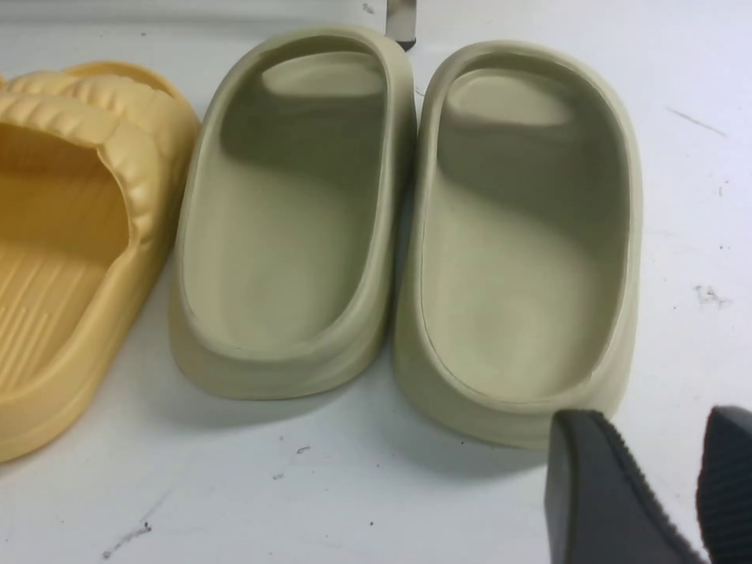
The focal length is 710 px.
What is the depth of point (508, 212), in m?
0.317
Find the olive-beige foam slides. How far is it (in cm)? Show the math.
Pixel: (291, 251)
Endpoints: (185, 195), (393, 228)
Size in pixels = sqrt((393 - 185)^2 + (228 - 195)^2) = 211 px
Physical size ≈ 9.1 cm
Distance from the camera = focal length * physical size / size in pixels = 710 * 9.1 / 211 = 30.6 cm
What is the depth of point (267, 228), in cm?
32.4
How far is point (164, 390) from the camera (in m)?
0.305
